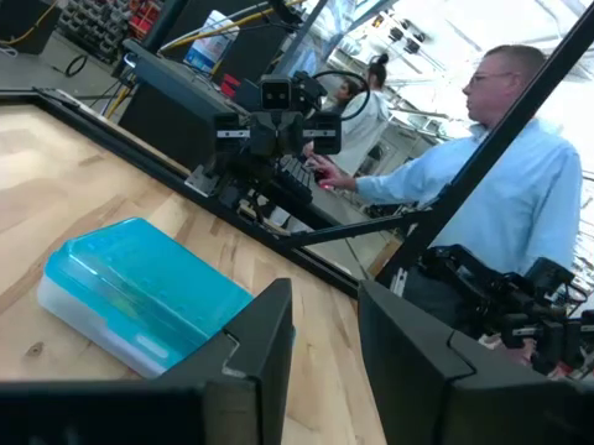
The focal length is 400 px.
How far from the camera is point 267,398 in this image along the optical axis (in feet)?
0.213

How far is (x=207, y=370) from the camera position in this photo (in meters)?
0.059

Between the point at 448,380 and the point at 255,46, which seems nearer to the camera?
the point at 448,380

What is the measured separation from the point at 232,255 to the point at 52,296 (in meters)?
0.269

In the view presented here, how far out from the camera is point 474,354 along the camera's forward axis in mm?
66

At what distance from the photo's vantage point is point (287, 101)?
1.851 feet

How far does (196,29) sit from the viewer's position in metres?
1.509

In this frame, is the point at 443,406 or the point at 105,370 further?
the point at 105,370

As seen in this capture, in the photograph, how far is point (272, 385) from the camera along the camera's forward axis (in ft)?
0.226

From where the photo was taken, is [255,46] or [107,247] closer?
[107,247]

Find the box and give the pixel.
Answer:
[137,291]

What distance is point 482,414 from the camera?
0.050 meters

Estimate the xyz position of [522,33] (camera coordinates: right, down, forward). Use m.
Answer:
(2.282, -1.909, 4.078)

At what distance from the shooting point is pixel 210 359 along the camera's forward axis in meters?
0.063

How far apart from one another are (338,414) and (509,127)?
1.769 feet

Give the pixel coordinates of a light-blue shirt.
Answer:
[496,173]

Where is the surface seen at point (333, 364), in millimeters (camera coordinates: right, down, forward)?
(41, 162, 456)

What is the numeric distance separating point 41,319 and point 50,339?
1.8 cm

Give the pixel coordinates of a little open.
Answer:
[326, 291]

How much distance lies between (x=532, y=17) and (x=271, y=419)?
5.008 m
